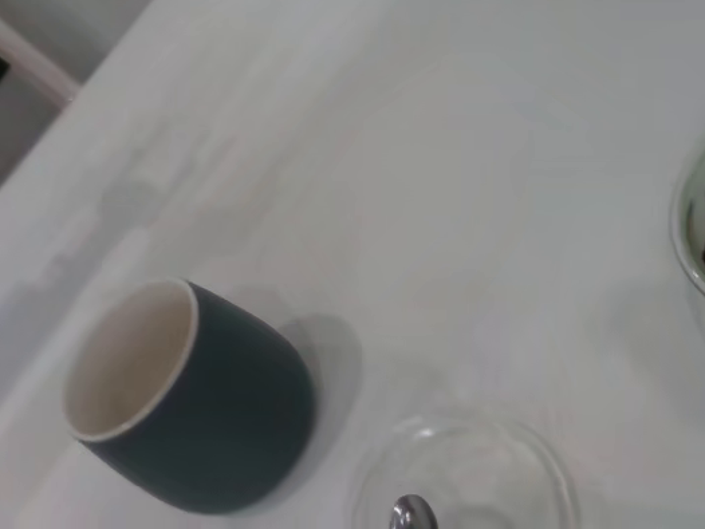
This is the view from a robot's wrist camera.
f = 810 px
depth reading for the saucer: 306 mm
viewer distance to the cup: 315 mm
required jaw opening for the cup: 108 mm
